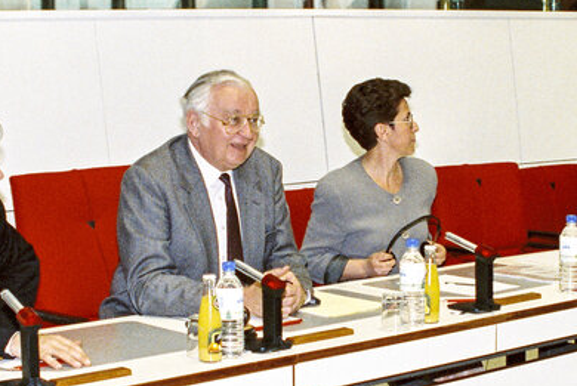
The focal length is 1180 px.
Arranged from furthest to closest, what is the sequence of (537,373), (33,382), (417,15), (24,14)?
(417,15)
(24,14)
(537,373)
(33,382)

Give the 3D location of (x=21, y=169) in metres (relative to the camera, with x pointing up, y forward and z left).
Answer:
(0.09, 4.50, 1.01)

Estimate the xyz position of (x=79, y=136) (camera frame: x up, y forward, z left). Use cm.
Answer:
(22, 465, 82)

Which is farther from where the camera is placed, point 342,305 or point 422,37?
point 422,37

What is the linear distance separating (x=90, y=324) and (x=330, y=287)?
0.78m

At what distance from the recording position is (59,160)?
181 inches

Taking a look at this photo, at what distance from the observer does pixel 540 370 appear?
3.15 meters

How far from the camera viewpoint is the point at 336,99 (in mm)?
5394

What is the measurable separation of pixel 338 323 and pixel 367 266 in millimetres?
850

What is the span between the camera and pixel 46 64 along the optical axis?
15.0ft

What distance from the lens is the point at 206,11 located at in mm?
5040

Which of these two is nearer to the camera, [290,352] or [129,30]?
[290,352]

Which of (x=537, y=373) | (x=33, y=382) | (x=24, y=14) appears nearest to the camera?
(x=33, y=382)

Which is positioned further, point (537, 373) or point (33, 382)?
point (537, 373)

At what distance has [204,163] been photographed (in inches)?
134

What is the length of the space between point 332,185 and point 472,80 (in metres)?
2.19

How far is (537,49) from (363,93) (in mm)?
2462

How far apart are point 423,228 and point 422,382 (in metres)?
1.19

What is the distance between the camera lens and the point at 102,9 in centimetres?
485

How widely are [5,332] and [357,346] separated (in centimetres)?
79

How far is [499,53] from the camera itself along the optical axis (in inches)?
235

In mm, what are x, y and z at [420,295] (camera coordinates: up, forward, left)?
(-255, 2934, -330)

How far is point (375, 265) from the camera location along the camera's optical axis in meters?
3.68
